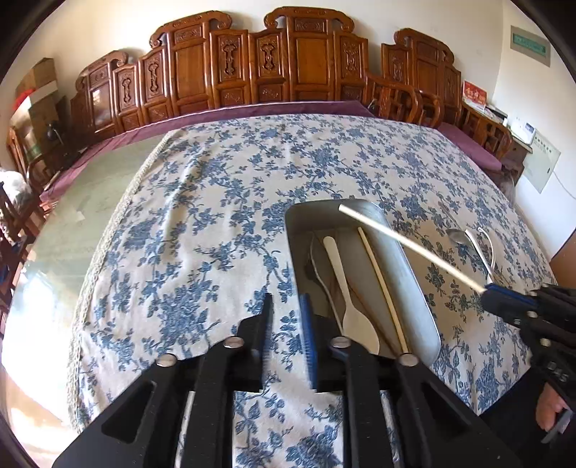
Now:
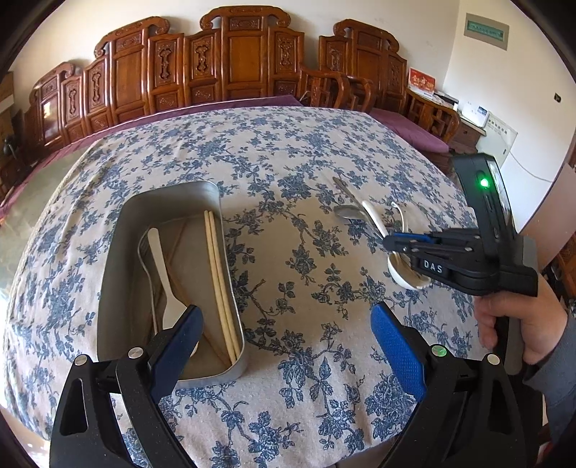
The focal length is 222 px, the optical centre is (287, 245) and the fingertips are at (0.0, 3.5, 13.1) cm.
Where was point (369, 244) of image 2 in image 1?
[472, 264]
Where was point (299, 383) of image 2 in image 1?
[442, 371]
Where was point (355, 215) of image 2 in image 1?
[460, 239]
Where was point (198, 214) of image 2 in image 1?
[346, 228]
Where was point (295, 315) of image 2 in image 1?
[437, 320]
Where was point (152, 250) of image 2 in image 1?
[331, 260]
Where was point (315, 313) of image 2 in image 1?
[448, 318]
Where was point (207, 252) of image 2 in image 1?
[372, 266]
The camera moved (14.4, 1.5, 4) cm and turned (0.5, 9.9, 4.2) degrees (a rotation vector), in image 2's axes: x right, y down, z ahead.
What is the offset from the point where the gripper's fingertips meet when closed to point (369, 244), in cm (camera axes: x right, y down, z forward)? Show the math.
Match in image 1: (472, 264)
Lens distortion: too large to triangulate
Estimated depth ≈ 27.1 cm
Right of the camera ≈ 10.5 cm
Down from the camera ≈ -0.1 cm
Offset = (right, down, depth) − fingertips = (10.5, -0.1, 27.1) − (0.0, 3.5, 13.1) = (10.5, -3.6, 14.0) cm
Between the fingers? no
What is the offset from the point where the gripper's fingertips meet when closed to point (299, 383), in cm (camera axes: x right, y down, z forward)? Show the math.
Match in image 1: (442, 371)
Lens distortion: too large to triangulate
Estimated depth ≈ 16.2 cm
Right of the camera ≈ 1.0 cm
Down from the camera ≈ 11.8 cm
Offset = (right, down, depth) − fingertips = (1.0, 11.8, 16.2) − (0.0, 3.5, 13.1) = (1.0, 8.3, 3.1) cm
Between the fingers? no
